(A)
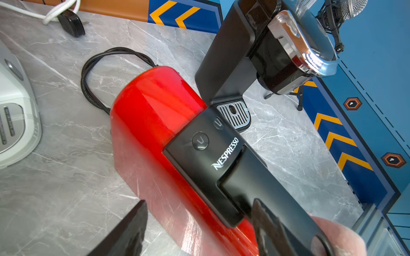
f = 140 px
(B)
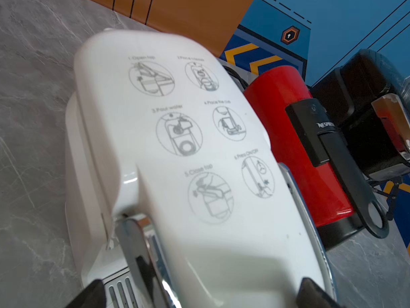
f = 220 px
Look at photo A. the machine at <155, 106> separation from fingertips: 3.0 in
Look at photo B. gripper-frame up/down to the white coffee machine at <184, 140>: up 1.8 in
